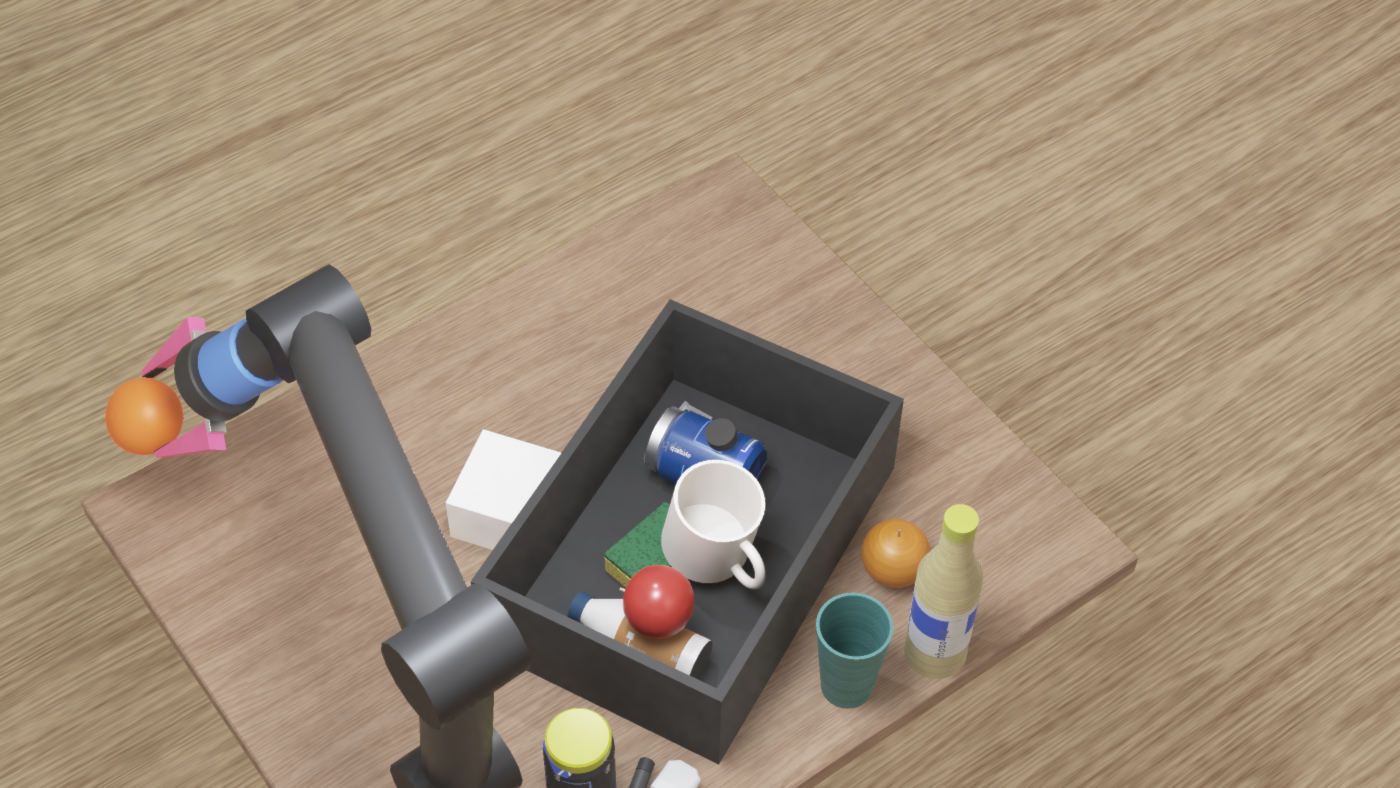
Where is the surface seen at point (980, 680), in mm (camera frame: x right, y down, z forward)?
(387, 395, 3033)

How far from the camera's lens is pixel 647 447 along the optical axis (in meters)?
2.18

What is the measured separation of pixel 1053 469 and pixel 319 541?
1398 mm

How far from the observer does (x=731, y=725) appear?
6.616 feet

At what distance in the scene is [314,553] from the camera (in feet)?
7.11

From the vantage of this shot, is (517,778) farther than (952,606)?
No

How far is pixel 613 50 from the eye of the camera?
12.321 feet

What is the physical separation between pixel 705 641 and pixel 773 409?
29.6 cm

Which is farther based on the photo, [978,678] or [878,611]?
[978,678]

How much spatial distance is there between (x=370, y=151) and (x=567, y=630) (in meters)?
1.78

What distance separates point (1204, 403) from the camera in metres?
3.32

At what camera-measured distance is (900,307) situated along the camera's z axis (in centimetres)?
342.6

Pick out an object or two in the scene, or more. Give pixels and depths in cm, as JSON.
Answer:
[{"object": "box", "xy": [495, 487], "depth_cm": 214.2}, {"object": "bottle", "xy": [945, 598], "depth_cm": 198.0}]

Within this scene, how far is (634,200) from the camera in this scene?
3552 millimetres

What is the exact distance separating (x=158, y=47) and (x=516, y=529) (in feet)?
6.54

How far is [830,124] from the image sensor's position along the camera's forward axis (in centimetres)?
365.8

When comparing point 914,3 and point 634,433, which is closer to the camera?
point 634,433

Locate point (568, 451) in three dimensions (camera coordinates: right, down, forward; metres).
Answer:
(-0.126, 0.055, 2.098)
